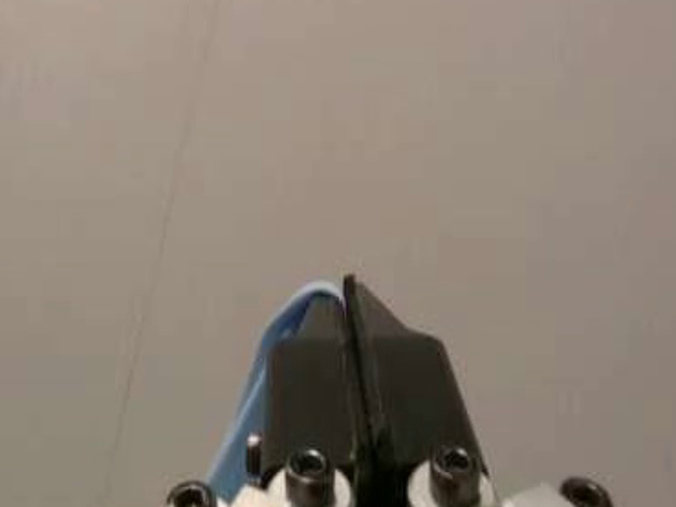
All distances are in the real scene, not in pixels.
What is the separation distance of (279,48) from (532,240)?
0.894 ft

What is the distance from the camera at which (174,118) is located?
0.608 metres

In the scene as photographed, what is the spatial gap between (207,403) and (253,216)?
142 mm

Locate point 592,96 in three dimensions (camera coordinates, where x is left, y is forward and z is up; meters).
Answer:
(-0.210, 0.522, 0.097)

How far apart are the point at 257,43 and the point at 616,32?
319mm

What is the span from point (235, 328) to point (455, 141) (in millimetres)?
236

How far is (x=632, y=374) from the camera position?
0.470 meters

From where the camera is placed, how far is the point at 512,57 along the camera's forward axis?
54.4cm

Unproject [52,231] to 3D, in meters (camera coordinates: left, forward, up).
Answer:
(0.302, 0.605, 0.018)

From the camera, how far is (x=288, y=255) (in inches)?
21.99

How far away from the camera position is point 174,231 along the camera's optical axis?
0.590 metres

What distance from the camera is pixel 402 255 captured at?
1.737 feet

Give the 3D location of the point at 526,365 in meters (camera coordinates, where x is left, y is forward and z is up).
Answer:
(-0.150, 0.485, -0.068)

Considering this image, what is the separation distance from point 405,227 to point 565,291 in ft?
0.445

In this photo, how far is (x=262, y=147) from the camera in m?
0.583

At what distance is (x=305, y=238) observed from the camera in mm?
558

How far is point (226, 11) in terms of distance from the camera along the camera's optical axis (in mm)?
609

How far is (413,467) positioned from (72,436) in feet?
1.839
